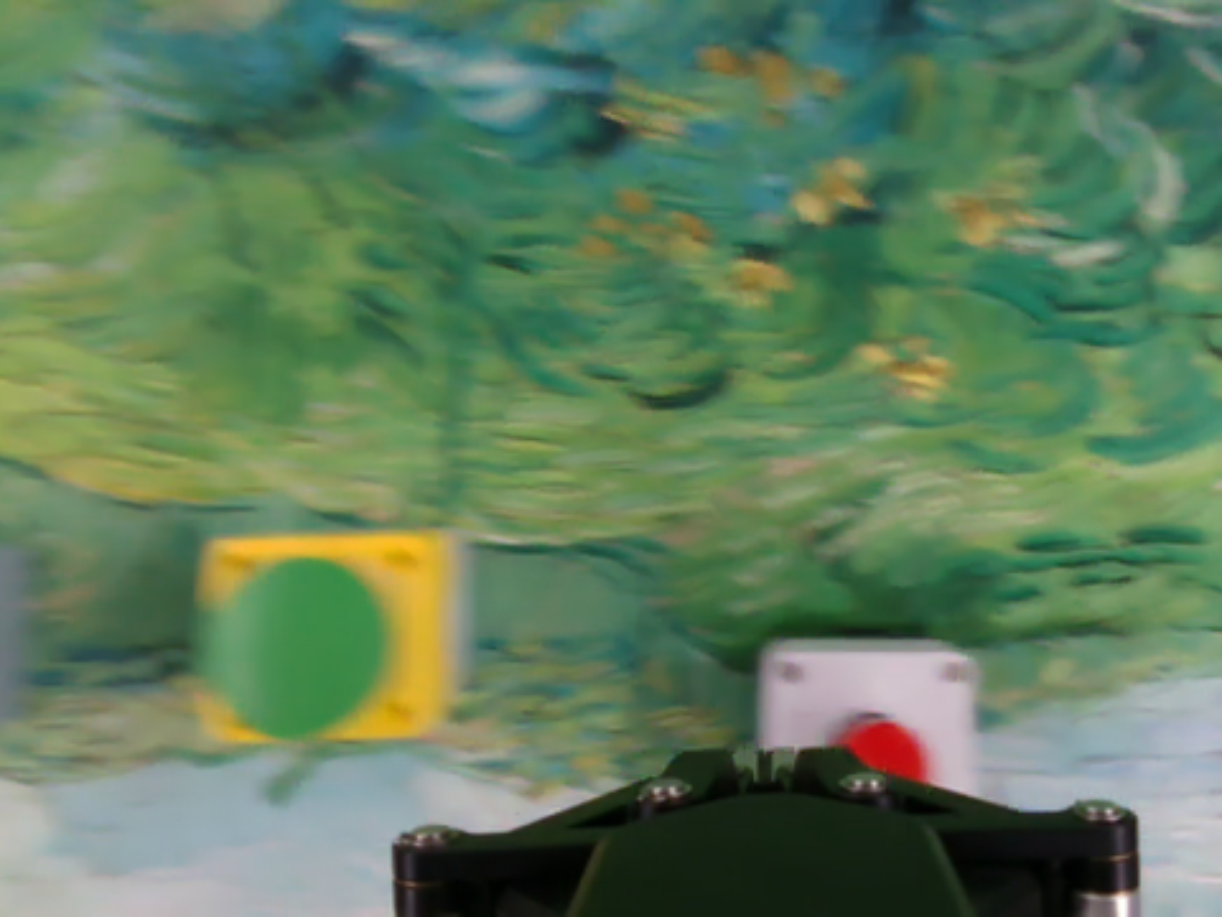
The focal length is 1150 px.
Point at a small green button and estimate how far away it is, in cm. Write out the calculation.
Pixel: (291, 650)
Opposite edges: (248, 582), (346, 715)
Apparent size = sqrt((346 - 248)^2 + (715 - 582)^2) = 165 px
Physical size: about 5.3 cm
Distance = focal length * physical size / apparent size = 1150 * 5.3 / 165 = 36.9 cm
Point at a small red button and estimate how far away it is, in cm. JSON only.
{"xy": [879, 739], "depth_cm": 37.4}
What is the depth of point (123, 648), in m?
0.434
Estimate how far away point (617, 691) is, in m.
0.447
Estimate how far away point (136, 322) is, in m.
0.435
